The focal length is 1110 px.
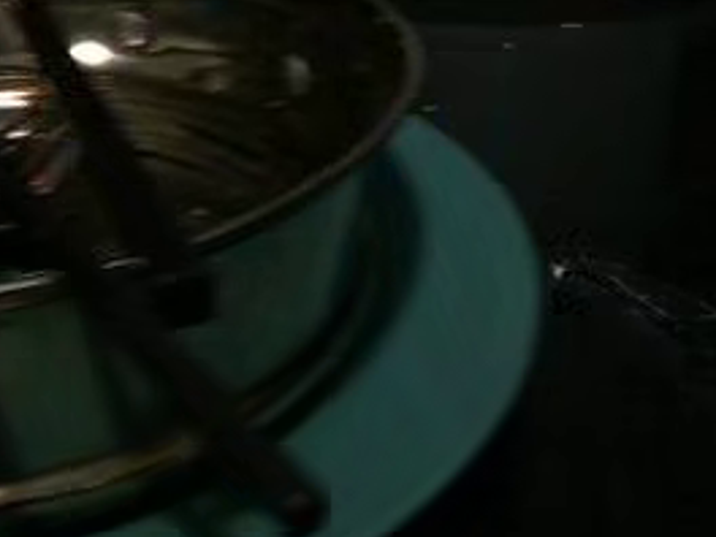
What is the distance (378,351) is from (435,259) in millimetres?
29

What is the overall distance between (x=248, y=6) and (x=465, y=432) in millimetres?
117

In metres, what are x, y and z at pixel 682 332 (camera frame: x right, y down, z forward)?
(0.026, 0.005, 0.095)

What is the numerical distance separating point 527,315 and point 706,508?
11.1 cm

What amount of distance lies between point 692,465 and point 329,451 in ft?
0.290

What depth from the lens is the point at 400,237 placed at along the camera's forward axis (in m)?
0.221

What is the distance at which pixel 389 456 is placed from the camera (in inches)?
6.67

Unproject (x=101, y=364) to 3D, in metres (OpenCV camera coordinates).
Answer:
(-0.035, 0.013, 0.148)

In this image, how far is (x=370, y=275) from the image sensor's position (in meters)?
0.209

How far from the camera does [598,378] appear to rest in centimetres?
10.5

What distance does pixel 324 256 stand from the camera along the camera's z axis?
18.0 cm

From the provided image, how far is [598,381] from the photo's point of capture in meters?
0.105

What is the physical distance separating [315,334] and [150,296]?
2.03 inches

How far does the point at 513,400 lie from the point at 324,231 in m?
0.040

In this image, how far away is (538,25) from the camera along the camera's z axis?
1.333 feet

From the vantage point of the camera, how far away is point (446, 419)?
176 millimetres

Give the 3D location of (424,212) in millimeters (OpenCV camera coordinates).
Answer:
(13, -12, 227)

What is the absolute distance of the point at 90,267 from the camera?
0.461 feet
